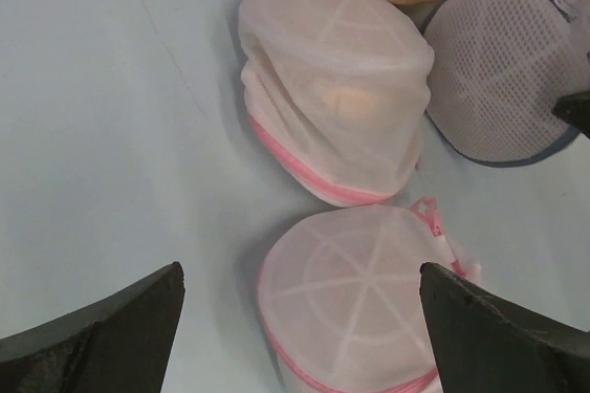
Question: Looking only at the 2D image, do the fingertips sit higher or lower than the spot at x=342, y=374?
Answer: The fingertips are higher in the 2D image.

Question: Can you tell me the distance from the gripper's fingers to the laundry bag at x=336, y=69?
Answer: I'd put it at 19.3 centimeters.

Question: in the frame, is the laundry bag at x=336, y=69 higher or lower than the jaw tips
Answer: The laundry bag at x=336, y=69 is higher in the frame.

